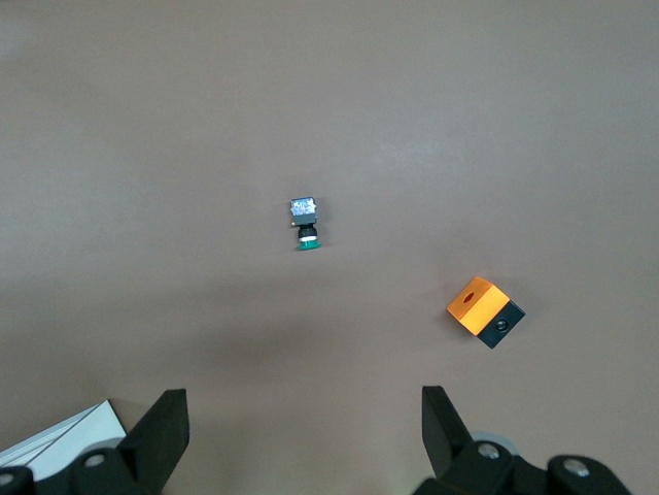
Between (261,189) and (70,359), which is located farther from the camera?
(70,359)

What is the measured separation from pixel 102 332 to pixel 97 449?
650 mm

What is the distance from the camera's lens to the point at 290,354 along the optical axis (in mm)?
663

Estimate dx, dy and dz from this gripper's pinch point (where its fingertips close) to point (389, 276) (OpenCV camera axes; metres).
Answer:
(0.104, -0.015, 0.480)

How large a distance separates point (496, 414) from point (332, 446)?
28.4 centimetres

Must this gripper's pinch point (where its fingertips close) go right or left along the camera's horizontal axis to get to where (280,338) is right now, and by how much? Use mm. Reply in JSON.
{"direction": "left", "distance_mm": 74}

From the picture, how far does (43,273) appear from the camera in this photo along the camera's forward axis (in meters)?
0.66

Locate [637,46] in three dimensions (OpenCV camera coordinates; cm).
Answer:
(45.5, -30.1, 58.9)

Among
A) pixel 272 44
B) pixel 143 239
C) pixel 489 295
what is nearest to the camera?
pixel 489 295

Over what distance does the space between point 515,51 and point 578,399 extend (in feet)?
1.87

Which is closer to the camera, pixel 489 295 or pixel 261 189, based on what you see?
pixel 489 295

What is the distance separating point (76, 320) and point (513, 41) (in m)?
0.83

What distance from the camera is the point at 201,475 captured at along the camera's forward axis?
27.32 inches

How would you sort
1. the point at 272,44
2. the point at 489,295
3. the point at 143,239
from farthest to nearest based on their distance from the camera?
the point at 143,239 > the point at 272,44 > the point at 489,295

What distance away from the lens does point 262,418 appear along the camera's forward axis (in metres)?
0.68

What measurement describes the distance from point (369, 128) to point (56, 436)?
66.1 centimetres

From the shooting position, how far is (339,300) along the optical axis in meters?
0.65

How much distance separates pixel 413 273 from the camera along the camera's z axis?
0.64m

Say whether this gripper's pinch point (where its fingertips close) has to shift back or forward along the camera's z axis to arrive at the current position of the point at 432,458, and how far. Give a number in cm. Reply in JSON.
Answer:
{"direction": "back", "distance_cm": 3.1}

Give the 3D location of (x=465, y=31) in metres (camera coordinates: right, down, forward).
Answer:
(0.201, -0.327, 0.594)

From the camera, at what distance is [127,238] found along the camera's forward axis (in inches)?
25.53

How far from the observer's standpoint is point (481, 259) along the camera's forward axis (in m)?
0.64

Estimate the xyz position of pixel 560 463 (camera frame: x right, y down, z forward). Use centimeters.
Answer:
(5.6, 5.2, 9.6)

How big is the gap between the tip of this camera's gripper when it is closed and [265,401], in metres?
0.56

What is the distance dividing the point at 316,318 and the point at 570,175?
1.507 feet

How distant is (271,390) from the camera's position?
67.1cm

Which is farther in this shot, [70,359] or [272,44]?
[70,359]
